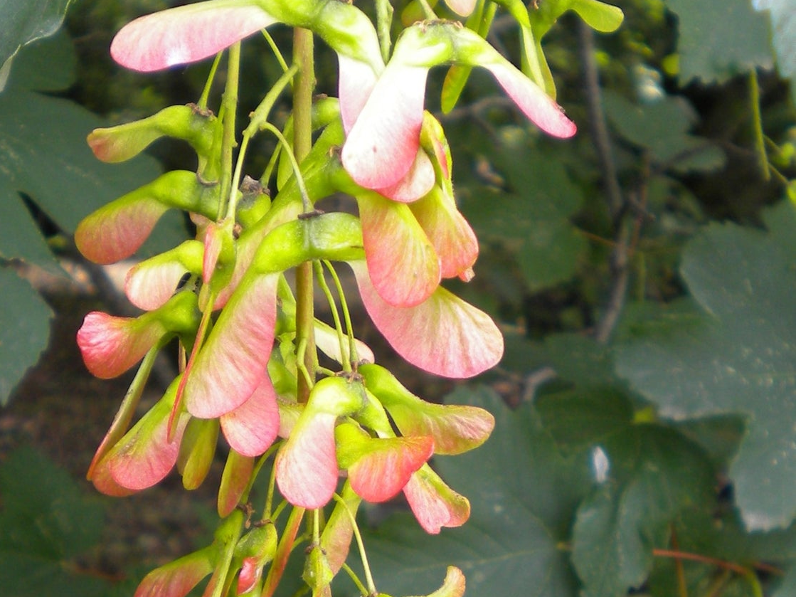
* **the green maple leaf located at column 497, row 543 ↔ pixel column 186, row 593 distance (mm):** 158
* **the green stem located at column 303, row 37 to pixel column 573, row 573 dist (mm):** 201
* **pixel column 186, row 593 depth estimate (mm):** 233
